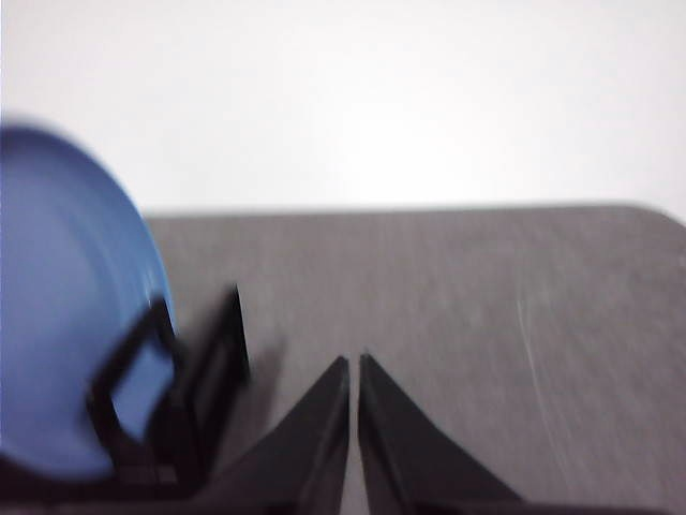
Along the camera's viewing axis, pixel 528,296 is forty-nine centimetres out.
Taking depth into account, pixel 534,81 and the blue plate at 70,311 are sixty-two centimetres apart.
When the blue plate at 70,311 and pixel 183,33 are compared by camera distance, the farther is pixel 183,33.
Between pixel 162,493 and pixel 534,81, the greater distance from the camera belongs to pixel 534,81.
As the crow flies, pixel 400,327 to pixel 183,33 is forty-eight centimetres.
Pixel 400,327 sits forty-five centimetres from the camera.
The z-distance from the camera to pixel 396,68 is sixty-six centimetres.
